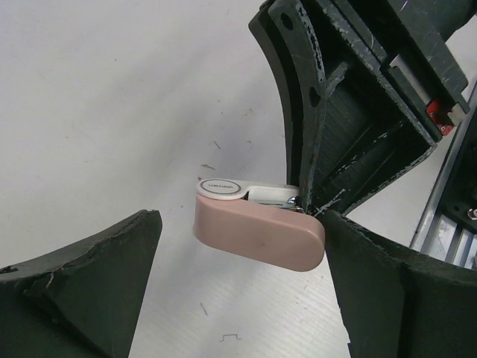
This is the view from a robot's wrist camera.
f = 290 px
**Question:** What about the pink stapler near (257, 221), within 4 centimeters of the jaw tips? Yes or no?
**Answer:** Yes

